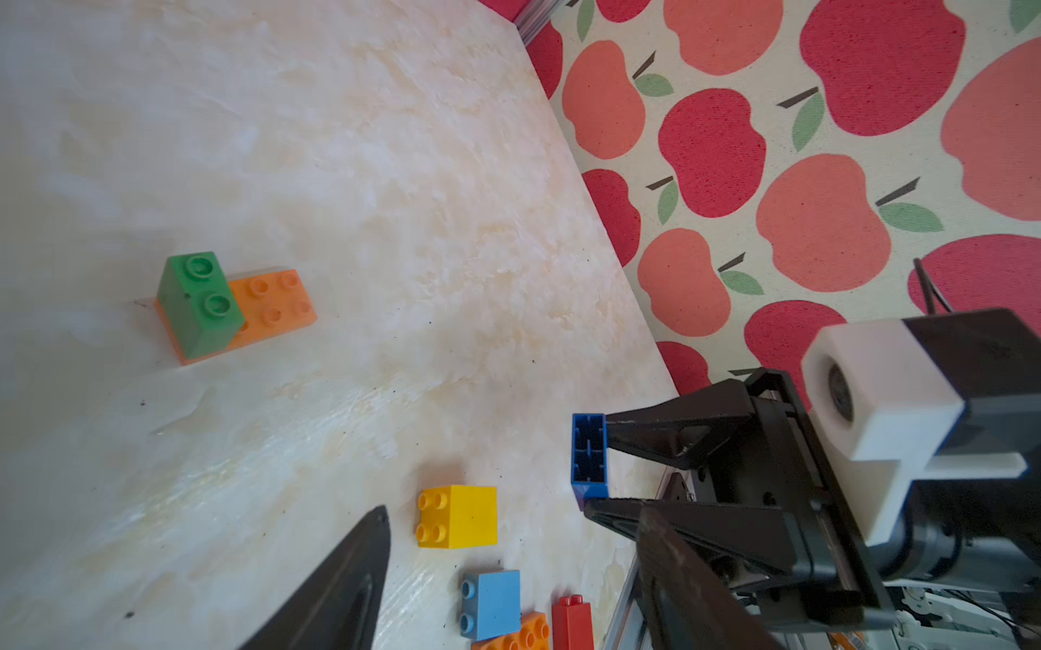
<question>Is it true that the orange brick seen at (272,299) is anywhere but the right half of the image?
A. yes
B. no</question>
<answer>A. yes</answer>
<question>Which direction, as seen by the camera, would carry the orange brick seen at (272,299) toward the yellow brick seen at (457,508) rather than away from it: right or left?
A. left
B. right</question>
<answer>B. right</answer>
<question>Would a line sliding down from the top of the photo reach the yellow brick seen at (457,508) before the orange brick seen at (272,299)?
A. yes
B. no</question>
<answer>B. no</answer>
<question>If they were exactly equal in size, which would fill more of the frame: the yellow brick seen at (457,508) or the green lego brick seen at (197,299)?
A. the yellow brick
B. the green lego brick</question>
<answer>B. the green lego brick</answer>
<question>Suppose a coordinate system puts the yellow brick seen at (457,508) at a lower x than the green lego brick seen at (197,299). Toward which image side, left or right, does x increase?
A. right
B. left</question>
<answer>B. left</answer>
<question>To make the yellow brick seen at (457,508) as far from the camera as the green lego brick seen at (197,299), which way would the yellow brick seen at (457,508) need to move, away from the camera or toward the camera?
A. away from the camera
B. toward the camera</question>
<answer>B. toward the camera</answer>
